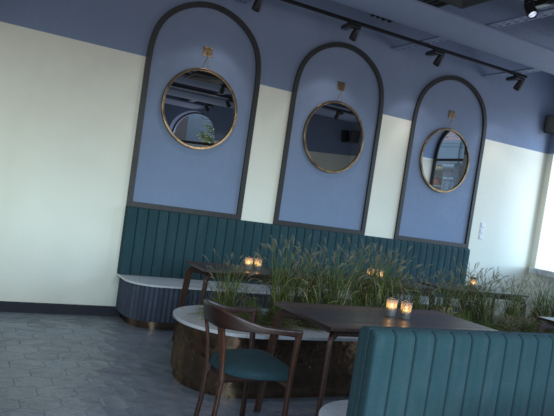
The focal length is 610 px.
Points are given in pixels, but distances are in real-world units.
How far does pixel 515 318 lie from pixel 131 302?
3.78m

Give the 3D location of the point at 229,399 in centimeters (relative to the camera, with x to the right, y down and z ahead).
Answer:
(-33, 134, 422)

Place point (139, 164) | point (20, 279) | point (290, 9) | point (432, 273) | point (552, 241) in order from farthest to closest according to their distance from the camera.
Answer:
point (552, 241)
point (432, 273)
point (290, 9)
point (139, 164)
point (20, 279)

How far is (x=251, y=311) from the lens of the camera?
12.8 ft

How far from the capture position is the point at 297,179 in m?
7.16

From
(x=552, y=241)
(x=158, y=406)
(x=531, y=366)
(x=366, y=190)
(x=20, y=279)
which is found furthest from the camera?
(x=552, y=241)

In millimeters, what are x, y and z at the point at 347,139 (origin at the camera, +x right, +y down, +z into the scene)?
(852, -822, 7429)

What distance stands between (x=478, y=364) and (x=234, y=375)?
133cm

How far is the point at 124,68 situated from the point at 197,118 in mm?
899

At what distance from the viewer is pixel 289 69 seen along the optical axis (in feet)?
23.0

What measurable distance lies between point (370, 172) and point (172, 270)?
9.15 feet

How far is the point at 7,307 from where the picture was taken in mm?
5755

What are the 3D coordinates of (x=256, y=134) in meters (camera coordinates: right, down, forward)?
(-0.24, -0.82, 6.86)

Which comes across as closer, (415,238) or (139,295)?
(139,295)

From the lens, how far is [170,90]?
6.36 m

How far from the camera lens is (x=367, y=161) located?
25.0ft

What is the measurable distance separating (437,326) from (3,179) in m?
4.13

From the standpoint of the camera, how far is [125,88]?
6.15 m

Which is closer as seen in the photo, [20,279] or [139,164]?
[20,279]

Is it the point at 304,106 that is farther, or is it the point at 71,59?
the point at 304,106

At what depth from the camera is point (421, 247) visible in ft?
26.3

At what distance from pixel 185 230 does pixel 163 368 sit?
2.05 m

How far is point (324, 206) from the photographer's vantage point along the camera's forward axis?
290 inches
